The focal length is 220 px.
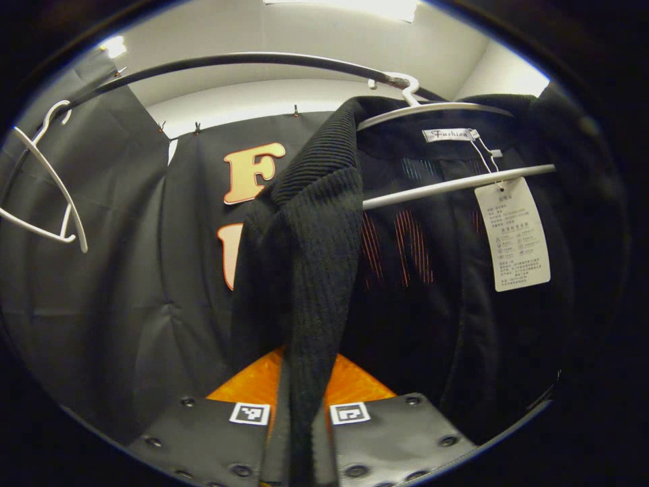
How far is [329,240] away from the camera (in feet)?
0.359

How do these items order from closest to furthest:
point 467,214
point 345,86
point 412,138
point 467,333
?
1. point 467,333
2. point 467,214
3. point 412,138
4. point 345,86

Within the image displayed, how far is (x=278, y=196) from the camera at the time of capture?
0.132m

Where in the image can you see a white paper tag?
(512, 234)

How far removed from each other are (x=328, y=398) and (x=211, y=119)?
1.585 m

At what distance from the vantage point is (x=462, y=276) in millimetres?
126

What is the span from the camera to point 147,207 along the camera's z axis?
0.688 m

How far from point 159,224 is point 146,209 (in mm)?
105

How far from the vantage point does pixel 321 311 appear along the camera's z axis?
0.101 m

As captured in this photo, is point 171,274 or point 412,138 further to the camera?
point 171,274

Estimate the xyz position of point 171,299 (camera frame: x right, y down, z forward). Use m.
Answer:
(-0.610, 0.261, 0.684)

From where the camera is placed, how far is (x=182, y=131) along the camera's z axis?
0.990 m

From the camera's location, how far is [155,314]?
1.932 feet

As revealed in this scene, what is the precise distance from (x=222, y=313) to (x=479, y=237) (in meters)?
0.850

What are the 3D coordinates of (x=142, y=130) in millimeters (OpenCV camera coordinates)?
(-861, -640, 623)

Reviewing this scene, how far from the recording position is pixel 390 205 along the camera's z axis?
6.26 inches

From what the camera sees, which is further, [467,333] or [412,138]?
[412,138]

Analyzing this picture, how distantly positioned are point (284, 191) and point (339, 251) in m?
0.056
